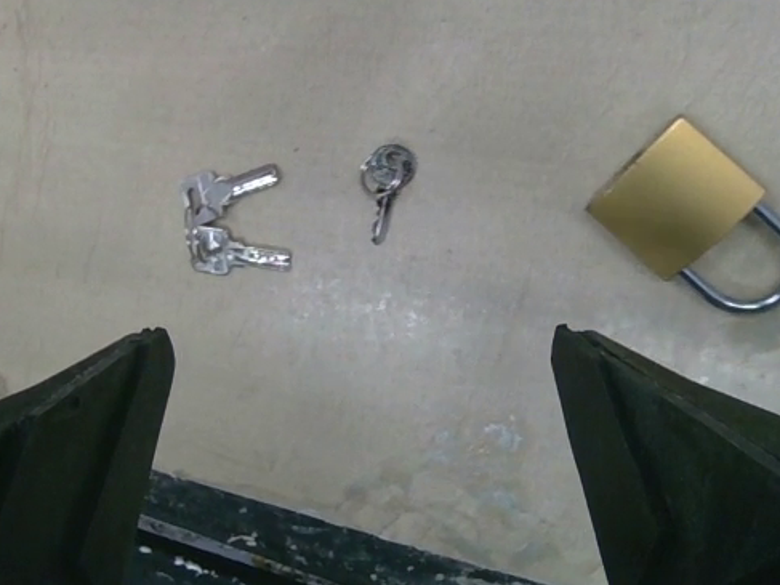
> To crop away whatever lies beyond the brass padlock, on the side opposite the key at (221,255), which edge of the image would you trim, right or left?
right
> Suppose the key at (221,255) gets towed away from the brass padlock. Which side of the key at (221,255) is at the back, left or right?
right
